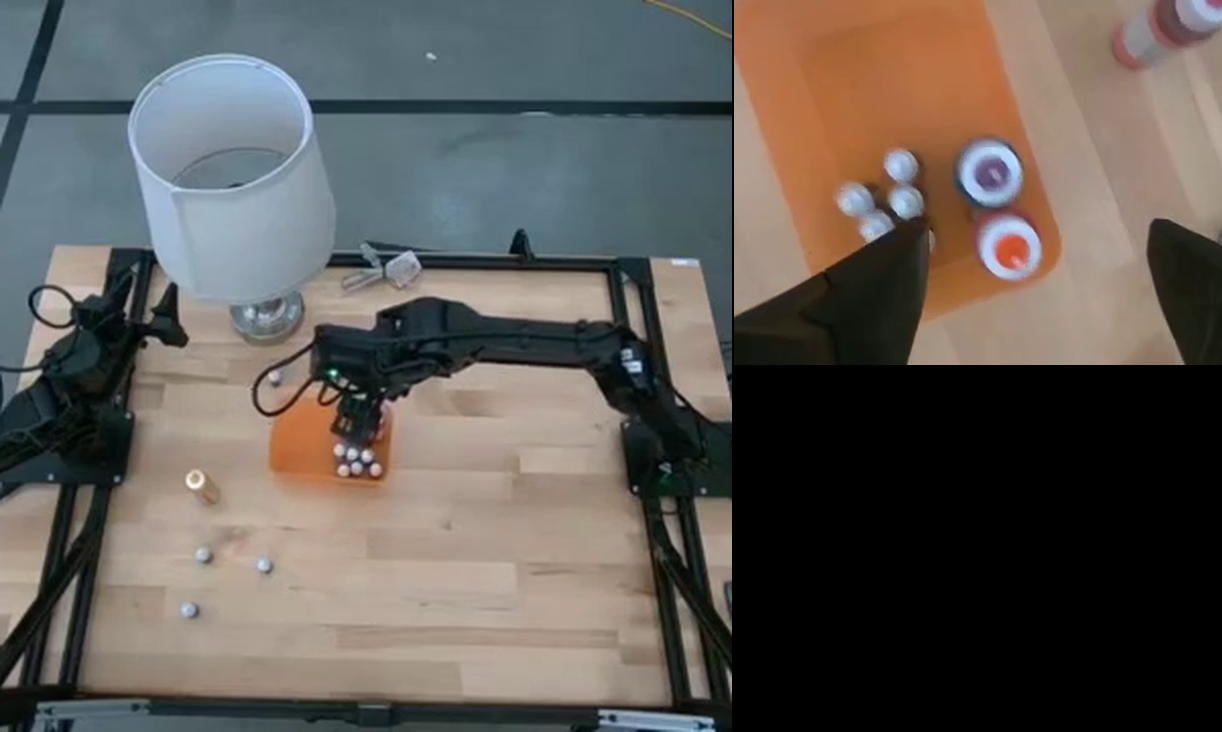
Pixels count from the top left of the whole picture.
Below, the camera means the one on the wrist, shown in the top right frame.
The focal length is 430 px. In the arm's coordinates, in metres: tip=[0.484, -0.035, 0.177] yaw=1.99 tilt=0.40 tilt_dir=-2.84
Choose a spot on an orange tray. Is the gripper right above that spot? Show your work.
Orange tray: at (864, 60)
Where the gripper would land: (1018, 222)
Offset right in the picture ≈ -0.093 m
Offset up in the picture ≈ 0.097 m
Picture right, in the arm's axes = (cos(yaw), sin(yaw)) = (cos(1.99), sin(1.99)) = (-0.407, 0.913)
Picture up, in the arm's axes = (-sin(yaw), cos(yaw)) = (-0.913, -0.407)
Move = offset right × picture right + offset up × picture up = -0.093 × (-0.407, 0.913) + 0.097 × (-0.913, -0.407) = (-0.051, -0.124) m
Target = tip + move = (0.484, -0.035) + (-0.051, -0.124) = (0.433, -0.159) m
Distance to move = √((-0.051)² + (-0.124)²) = 0.134 m
Lined up (within 0.02 m)? 0.134 ≥ 0.02, so no
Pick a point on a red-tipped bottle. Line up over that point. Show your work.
Red-tipped bottle: at (1185, 11)
Where the gripper would land: (1018, 222)
Offset right in the picture ≈ 0.081 m
Offset up in the picture ≈ 0.101 m
Picture right, in the arm's axes = (cos(yaw), sin(yaw)) = (cos(1.99), sin(1.99)) = (-0.407, 0.913)
Picture up, in the arm's axes = (-sin(yaw), cos(yaw)) = (-0.913, -0.407)
Move = offset right × picture right + offset up × picture up = 0.081 × (-0.407, 0.913) + 0.101 × (-0.913, -0.407) = (-0.125, 0.033) m
Target = tip + move = (0.484, -0.035) + (-0.125, 0.033) = (0.359, -0.002) m
Distance to move = √((-0.125)² + 0.033²) = 0.129 m
Lined up already (within 0.02 m)? 0.129 ≥ 0.02, so no
